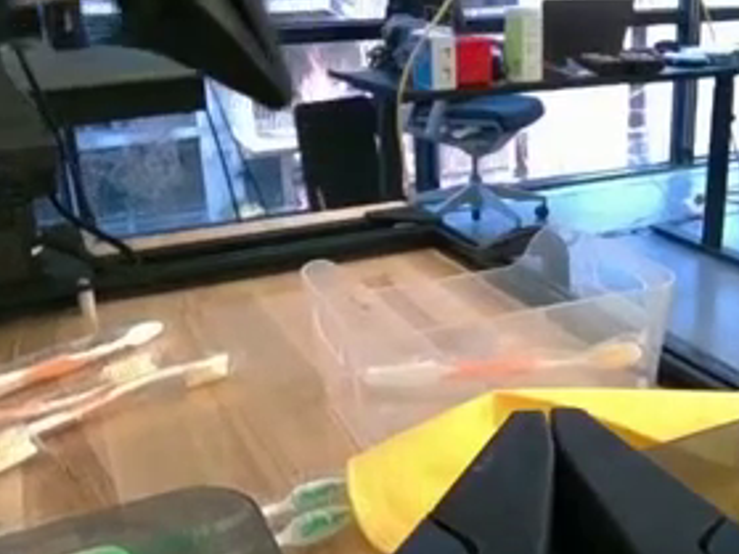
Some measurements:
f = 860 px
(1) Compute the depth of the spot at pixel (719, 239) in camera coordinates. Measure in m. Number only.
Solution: 3.443
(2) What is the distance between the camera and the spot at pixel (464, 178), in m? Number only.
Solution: 3.870
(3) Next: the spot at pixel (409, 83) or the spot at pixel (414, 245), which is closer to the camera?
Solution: spot at pixel (414, 245)
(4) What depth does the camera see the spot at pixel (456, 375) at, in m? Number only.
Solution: 0.515
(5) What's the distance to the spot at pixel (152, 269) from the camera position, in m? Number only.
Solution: 0.776
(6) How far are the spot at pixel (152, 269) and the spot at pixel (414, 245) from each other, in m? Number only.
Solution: 0.240
